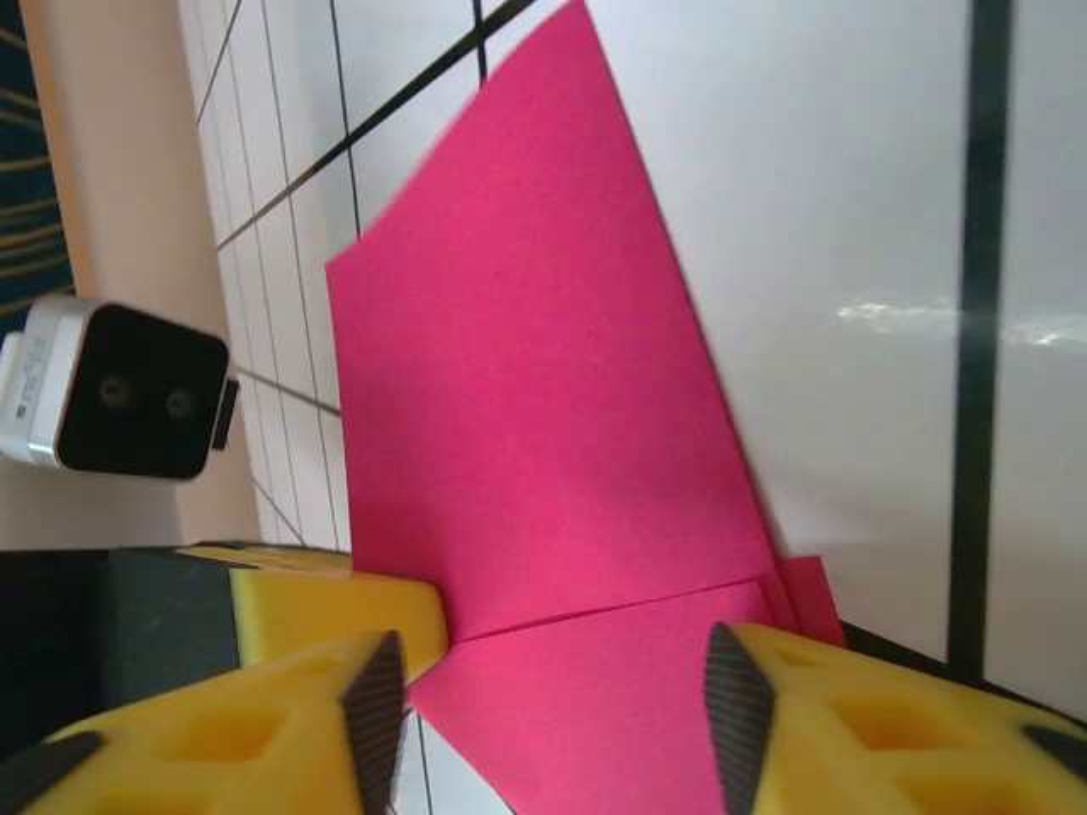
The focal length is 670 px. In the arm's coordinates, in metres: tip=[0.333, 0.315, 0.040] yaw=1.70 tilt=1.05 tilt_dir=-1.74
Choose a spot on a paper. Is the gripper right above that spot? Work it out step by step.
Paper: at (546, 462)
Where the gripper would land: (695, 612)
Error right in the picture ≈ -0.036 m
Error up in the picture ≈ 0.017 m
Picture right, in the arm's axes = (cos(yaw), sin(yaw)) = (cos(1.70), sin(1.70)) = (-0.129, 0.992)
Picture up, in the arm's axes = (-sin(yaw), cos(yaw)) = (-0.992, -0.129)
Move = error right × picture right + error up × picture up = -0.036 × (-0.129, 0.992) + 0.017 × (-0.992, -0.129) = (-0.012, -0.038) m
Goal = tip + move = (0.333, 0.315) + (-0.012, -0.038) = (0.321, 0.277) m
Distance to move = √((-0.012)² + (-0.038)²) = 0.040 m
Lined up (within 0.02 m)? 0.040 ≥ 0.02, so no
